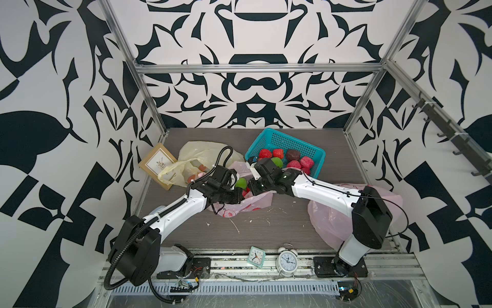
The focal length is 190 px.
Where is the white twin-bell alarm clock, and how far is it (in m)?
(286, 261), 0.733 m
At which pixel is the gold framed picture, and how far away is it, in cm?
(159, 158), 93.0 cm
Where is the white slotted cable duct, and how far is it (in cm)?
(167, 289), 71.4 cm
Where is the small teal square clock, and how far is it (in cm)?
(256, 256), 76.5 cm
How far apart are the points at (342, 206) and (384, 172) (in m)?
0.631
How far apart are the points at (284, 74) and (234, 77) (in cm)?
25.5
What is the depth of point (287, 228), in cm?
85.5
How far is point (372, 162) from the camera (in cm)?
104.9
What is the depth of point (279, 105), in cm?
113.8
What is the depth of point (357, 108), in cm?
112.3
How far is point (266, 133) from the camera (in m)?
1.087
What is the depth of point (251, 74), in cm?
98.4
